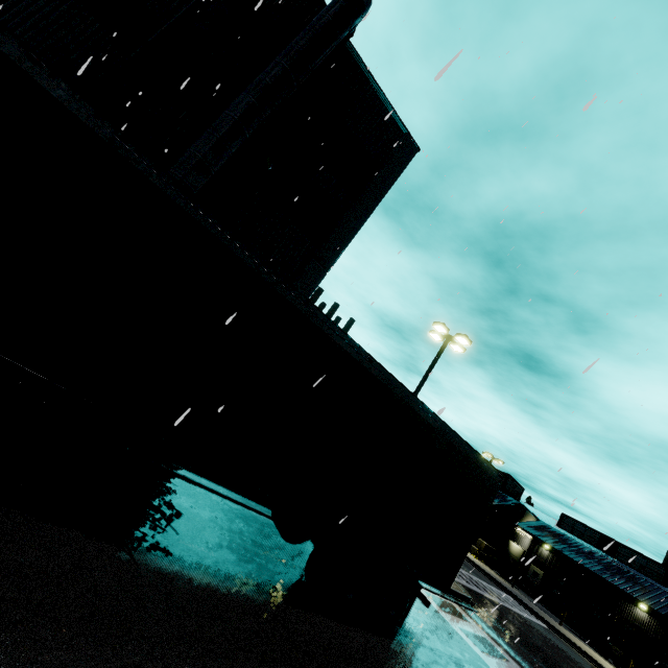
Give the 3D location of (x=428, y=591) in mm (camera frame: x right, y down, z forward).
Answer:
(3259, 8877, 11523)

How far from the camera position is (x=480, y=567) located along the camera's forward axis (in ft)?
91.5

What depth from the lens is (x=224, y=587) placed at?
4738mm

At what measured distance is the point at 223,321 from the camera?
4.61 metres

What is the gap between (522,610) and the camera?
22.6m

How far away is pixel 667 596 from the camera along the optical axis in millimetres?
32156

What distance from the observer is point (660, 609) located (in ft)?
96.8

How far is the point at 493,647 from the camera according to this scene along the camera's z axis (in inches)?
408

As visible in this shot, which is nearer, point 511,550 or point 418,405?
point 418,405

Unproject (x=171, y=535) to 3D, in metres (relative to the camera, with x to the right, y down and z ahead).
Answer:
(-2.45, 3.04, 5.04)

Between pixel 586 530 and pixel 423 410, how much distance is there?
52.6 metres

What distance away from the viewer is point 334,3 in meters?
11.1

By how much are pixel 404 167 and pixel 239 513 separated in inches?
585

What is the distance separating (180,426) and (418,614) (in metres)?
8.65

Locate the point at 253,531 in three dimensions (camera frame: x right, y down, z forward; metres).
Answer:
(-1.69, 4.13, 6.97)

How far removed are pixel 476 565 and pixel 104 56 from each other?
1485 inches

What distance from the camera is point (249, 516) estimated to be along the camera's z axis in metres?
7.61

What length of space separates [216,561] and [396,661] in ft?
12.3

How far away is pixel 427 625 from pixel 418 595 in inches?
74.2
